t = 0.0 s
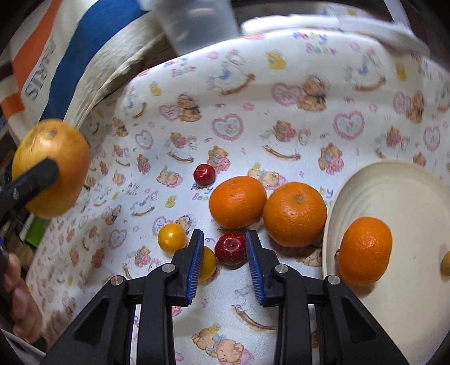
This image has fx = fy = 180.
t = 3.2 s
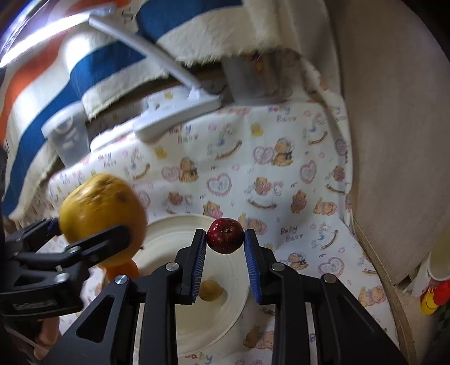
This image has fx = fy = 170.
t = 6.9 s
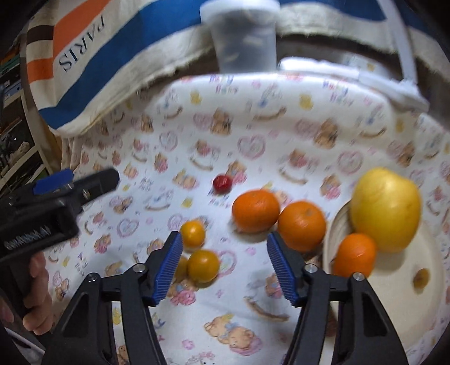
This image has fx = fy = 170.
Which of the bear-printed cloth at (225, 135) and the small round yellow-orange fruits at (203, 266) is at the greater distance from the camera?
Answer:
bear-printed cloth
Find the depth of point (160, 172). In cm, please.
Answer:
28.0
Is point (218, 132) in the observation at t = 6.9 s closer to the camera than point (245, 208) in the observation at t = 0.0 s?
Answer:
No
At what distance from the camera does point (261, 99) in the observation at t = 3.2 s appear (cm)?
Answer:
20.9
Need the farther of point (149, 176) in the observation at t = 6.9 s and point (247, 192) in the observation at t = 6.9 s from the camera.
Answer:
point (149, 176) in the observation at t = 6.9 s
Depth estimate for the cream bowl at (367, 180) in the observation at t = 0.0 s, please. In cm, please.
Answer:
12.7
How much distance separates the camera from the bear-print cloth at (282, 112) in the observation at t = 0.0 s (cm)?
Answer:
15.7
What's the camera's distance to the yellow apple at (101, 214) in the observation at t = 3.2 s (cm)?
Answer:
10.3
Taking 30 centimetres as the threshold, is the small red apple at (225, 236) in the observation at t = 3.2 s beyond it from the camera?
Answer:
No
